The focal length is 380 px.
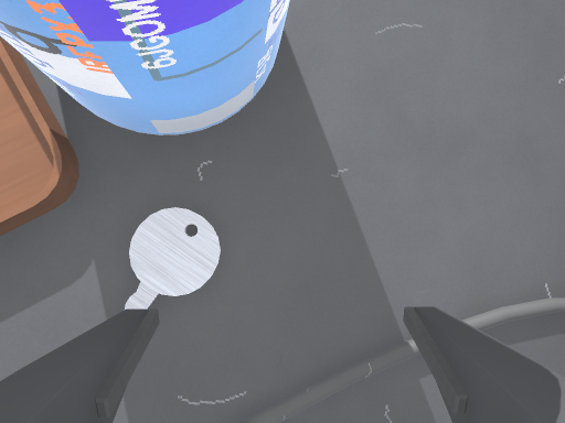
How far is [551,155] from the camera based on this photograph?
138mm

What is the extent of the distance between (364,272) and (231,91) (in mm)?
72

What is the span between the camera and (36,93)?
112 mm

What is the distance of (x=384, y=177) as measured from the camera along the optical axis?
12.9cm

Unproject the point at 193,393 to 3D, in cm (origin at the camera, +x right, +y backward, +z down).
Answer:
(-2.8, -11.7, 5.7)

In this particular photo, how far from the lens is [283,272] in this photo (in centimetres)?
12.3

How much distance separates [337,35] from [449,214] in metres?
0.074

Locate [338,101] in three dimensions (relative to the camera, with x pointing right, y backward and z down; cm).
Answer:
(1.9, -12.9, -3.8)

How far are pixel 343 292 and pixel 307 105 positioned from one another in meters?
0.064

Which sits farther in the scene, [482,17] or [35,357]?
[482,17]

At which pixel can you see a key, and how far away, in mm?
(171, 256), 116 mm

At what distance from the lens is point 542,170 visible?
0.137 metres

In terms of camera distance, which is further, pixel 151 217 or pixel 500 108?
pixel 500 108

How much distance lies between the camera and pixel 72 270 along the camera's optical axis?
0.377ft

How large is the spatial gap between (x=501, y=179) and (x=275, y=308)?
0.093m

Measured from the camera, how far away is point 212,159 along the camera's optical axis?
12.2 cm

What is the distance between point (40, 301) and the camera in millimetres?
113
